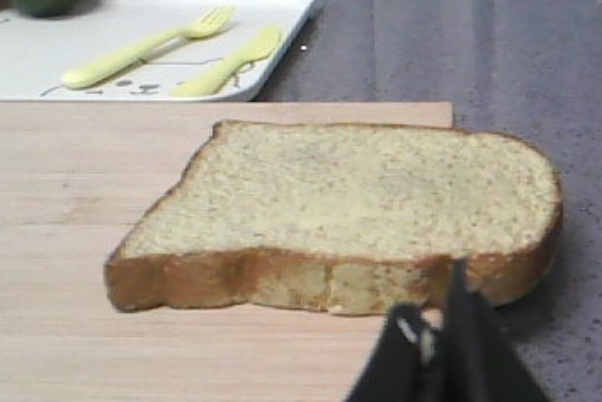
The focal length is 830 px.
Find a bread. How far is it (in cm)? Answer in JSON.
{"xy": [340, 218], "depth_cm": 28.1}
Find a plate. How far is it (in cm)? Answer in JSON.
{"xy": [0, 53], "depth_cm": 56.5}
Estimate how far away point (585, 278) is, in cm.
30.8
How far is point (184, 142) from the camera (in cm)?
38.8
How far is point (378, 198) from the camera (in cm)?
29.4
